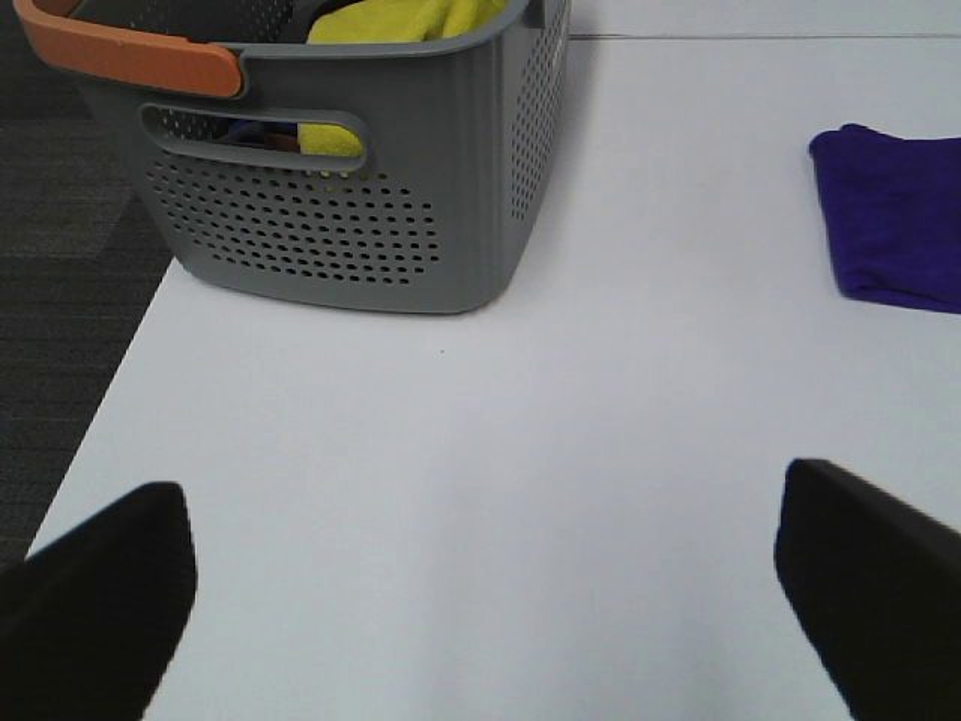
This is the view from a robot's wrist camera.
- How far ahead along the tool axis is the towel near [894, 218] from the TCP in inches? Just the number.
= 14
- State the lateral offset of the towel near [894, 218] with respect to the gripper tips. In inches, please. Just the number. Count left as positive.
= -10
